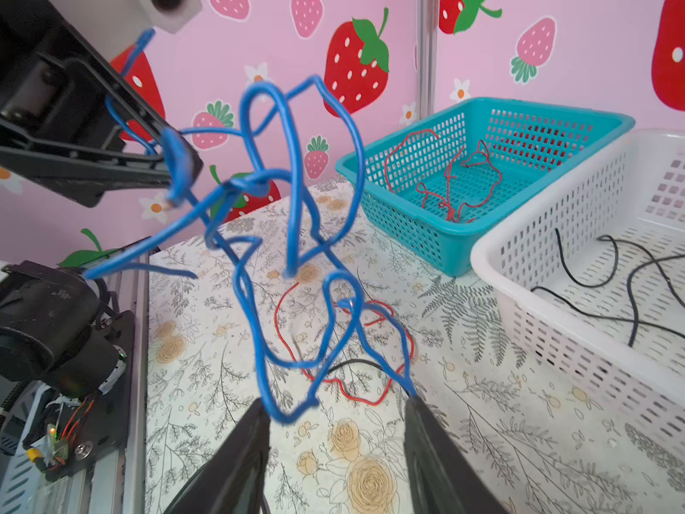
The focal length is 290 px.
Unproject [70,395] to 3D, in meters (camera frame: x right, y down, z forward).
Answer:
(-0.305, 0.145, 0.320)

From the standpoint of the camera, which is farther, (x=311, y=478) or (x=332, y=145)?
(x=332, y=145)

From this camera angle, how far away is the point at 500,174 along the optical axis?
52.8 centimetres

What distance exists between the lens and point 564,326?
197 mm

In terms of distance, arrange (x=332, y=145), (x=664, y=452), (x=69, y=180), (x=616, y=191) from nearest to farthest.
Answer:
(x=69, y=180), (x=664, y=452), (x=616, y=191), (x=332, y=145)

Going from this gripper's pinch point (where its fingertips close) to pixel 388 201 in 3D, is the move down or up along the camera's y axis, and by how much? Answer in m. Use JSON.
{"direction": "up", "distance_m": 0.112}

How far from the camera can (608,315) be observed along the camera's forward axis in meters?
0.304

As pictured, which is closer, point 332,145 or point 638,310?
point 638,310

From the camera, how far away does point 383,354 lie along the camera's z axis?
321 mm

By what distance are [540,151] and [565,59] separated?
141 millimetres

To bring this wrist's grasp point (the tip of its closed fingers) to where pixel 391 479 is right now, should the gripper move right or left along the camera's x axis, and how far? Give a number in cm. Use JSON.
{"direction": "right", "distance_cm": 4.3}

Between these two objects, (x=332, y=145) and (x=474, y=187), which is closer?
(x=474, y=187)

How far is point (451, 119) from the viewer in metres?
0.546

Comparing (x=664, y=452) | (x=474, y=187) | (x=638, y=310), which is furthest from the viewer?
(x=474, y=187)

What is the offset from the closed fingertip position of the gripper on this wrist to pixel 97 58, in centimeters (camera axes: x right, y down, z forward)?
(-11.1, -13.4, 3.3)

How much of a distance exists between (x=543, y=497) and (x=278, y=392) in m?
0.239

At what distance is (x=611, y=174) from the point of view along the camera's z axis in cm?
35.7

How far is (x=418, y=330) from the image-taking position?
0.337m

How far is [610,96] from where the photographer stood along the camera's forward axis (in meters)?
0.445

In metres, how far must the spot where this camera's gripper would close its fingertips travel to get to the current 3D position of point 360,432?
0.204

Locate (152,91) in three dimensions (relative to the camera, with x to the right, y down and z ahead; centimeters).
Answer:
(-32.8, -26.7, 48.3)

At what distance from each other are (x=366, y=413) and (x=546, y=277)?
9.83 inches

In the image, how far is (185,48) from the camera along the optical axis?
47.7 centimetres

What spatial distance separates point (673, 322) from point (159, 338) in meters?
0.586

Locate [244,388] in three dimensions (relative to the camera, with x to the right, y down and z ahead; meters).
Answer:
(-0.109, 0.136, 0.320)

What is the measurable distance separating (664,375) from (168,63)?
2.218ft

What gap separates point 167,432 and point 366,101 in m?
0.691
